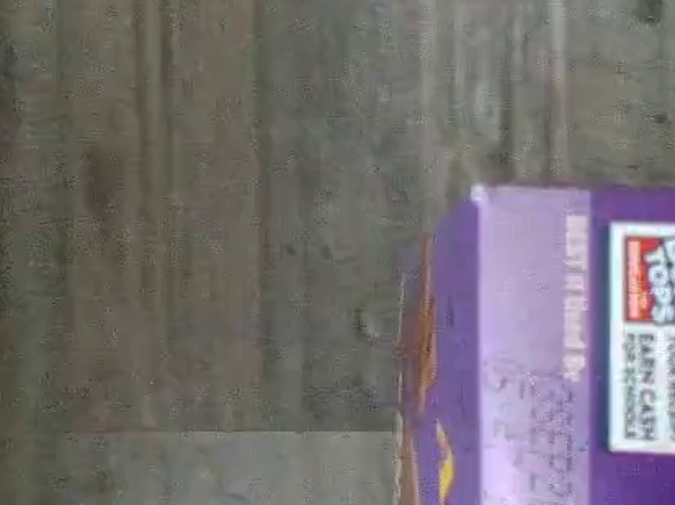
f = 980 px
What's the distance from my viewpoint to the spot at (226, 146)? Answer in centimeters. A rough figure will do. 50 centimeters.
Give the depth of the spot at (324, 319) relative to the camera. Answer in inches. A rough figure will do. 19 inches.
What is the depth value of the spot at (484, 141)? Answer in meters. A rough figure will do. 0.49 meters.
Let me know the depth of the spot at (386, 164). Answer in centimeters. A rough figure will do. 49 centimeters.
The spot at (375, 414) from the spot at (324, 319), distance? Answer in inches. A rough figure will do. 2 inches.
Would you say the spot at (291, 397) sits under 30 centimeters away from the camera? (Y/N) N.
